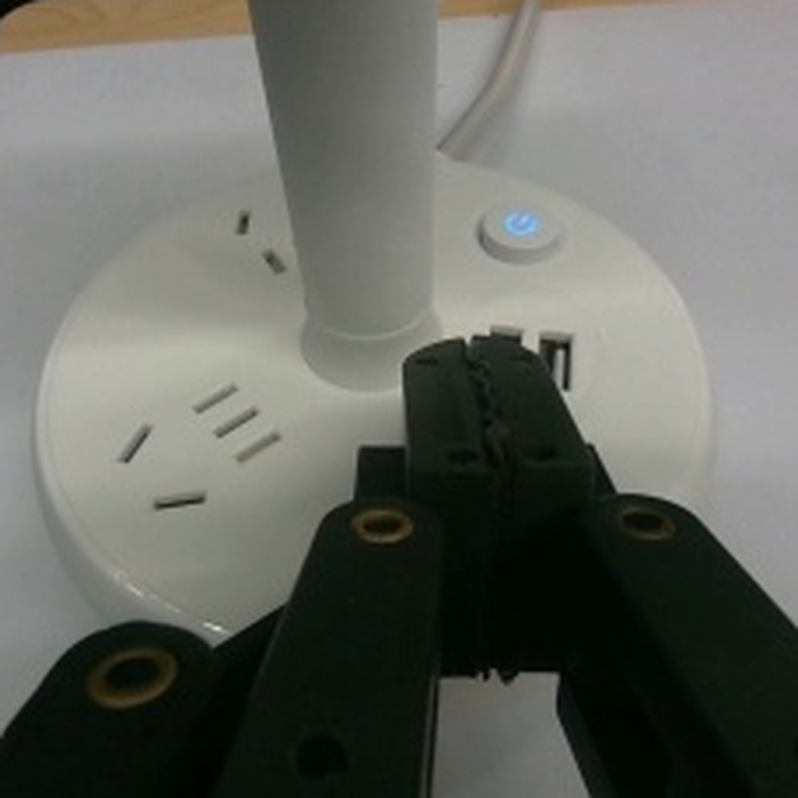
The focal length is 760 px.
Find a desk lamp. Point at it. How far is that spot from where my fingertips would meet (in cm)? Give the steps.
Where the fingertips would meet: pixel (460, 428), depth ≈ 11.4 cm
Desk lamp: pixel (239, 334), depth ≈ 13.5 cm
Ahead = object depth − fingertip depth = 13.5 − 11.4 = 2.1 cm
Right of the fingertips ≈ -3.7 cm
Down from the fingertips ≈ -1.5 cm
Total distance = √(ahead² + right² + down²) = √(2.1² + (-3.7)² + (-1.5)²) = 4.5 cm
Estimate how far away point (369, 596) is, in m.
0.06
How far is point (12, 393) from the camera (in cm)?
16.8
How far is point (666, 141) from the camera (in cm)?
22.4
